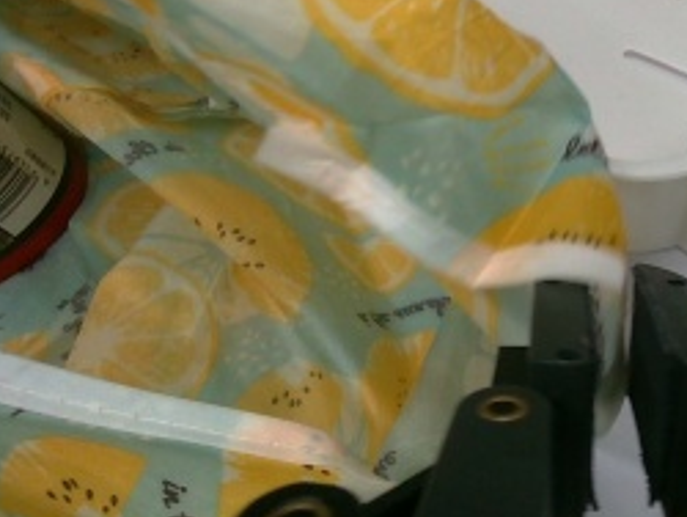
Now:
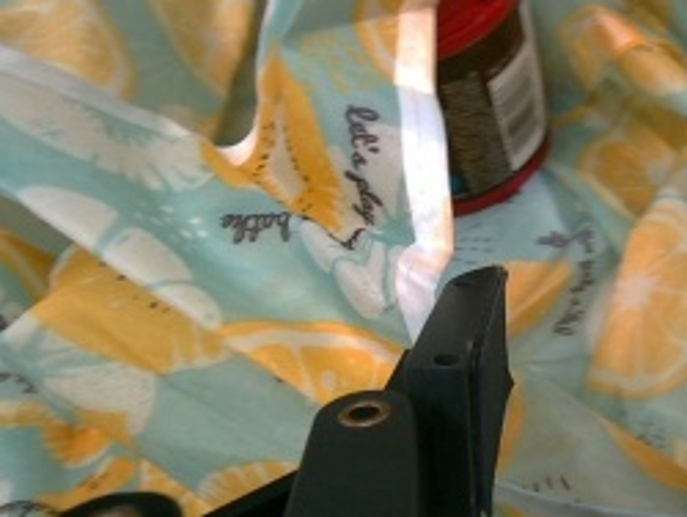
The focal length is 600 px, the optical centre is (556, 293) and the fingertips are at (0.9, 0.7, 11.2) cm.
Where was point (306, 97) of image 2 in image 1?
out of view
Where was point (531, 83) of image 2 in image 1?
out of view
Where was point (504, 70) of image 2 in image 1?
out of view
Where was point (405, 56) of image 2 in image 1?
out of view
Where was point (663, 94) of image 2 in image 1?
[97, 140]
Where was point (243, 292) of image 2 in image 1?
out of view
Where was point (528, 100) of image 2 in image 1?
out of view
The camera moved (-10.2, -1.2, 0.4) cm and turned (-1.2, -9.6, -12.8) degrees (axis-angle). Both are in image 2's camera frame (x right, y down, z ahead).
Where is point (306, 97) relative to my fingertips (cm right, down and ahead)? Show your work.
Same point in image 1: out of view, so can't triangulate
Depth by eye ~ 13.4 cm
Right of the camera = (x - centre x) * depth / focal length = (306 - 556) * 13.4 / 600 = -5.6 cm
Down from the camera = (y - centre y) * depth / focal length = (97 - 293) * 13.4 / 600 = -4.4 cm
From the fingertips = (right, down, depth) - fingertips = (-5.6, -4.4, 13.4) - (0.9, 0.7, 11.2) = (-6.5, -5.1, 2.2) cm
Between the fingers? no
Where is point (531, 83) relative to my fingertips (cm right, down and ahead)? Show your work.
Same point in image 1: out of view, so can't triangulate
Depth by eye ~ 17.1 cm
Right of the camera = (x - centre x) * depth / focal length = (531 - 556) * 17.1 / 600 = -0.7 cm
Down from the camera = (y - centre y) * depth / focal length = (83 - 293) * 17.1 / 600 = -6.0 cm
From the fingertips = (right, down, depth) - fingertips = (-0.7, -6.0, 17.1) - (0.9, 0.7, 11.2) = (-1.6, -6.7, 5.9) cm
Between the fingers? no
